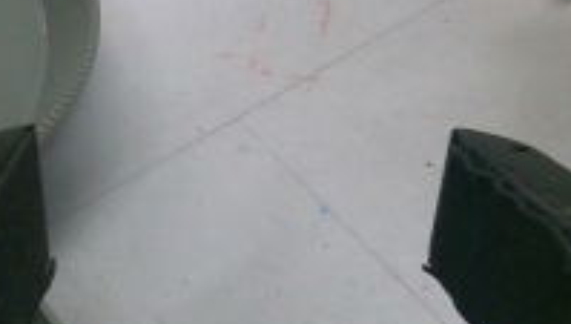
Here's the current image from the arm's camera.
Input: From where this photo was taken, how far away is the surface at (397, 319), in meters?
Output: approximately 0.172 m
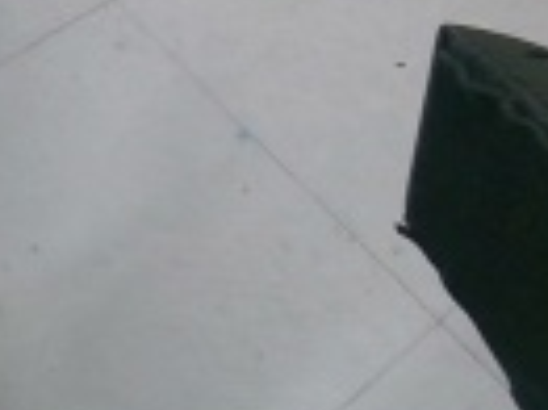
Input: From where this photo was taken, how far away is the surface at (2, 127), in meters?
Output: approximately 0.173 m
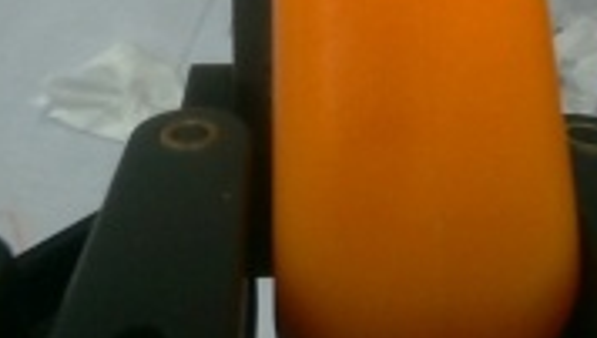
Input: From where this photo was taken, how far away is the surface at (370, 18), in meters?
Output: approximately 0.071 m
